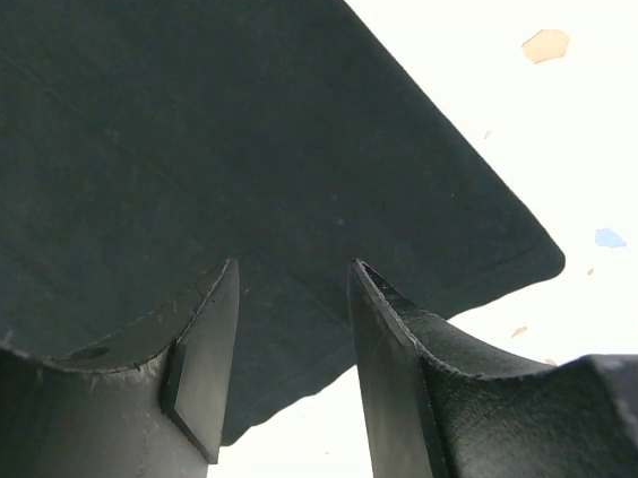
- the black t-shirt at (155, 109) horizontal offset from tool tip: Left: 6.6 cm.
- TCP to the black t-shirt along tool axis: 9.4 cm.
